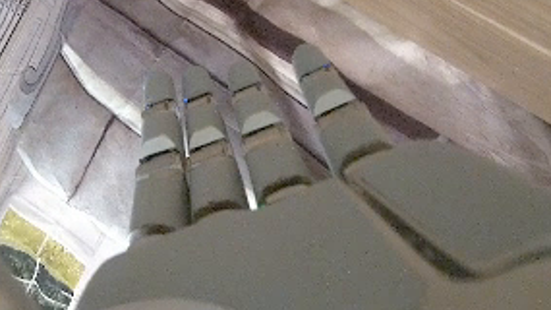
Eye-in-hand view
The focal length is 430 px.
Operator: Need depth of pixel <550, 93> from the camera.
1: 860 mm
2: 327 mm
3: 531 mm
Robot: 3: 531 mm
Operator: Quick check: how far is pixel <60, 200> from pixel <395, 107>?
1: 311 mm
2: 803 mm
3: 1290 mm
4: 500 mm
Robot: 4: 500 mm
Operator: From where this photo was taken, how far away is pixel <526, 128>?
1: 1342 mm
2: 1970 mm
3: 914 mm
4: 622 mm
Robot: 4: 622 mm
Operator: How far does the camera sit from pixel <393, 14>?
1: 574 mm
2: 339 mm
3: 972 mm
4: 1648 mm
Robot: 1: 574 mm
Operator: How much distance separates the camera from pixel <482, 28>?
1: 932 mm
2: 474 mm
Robot: 2: 474 mm
Operator: Estimate how far from the lens pixel <217, 22> is.
1: 611 mm
2: 302 mm
3: 429 mm
Robot: 1: 611 mm
Operator: Camera-to-pixel <395, 107> range?
1: 308 mm
2: 148 mm
3: 71 mm
4: 641 mm
Robot: 4: 641 mm
Operator: Please report the distance between the lens and pixel <60, 200>.
1: 607 mm
2: 1109 mm
Robot: 1: 607 mm
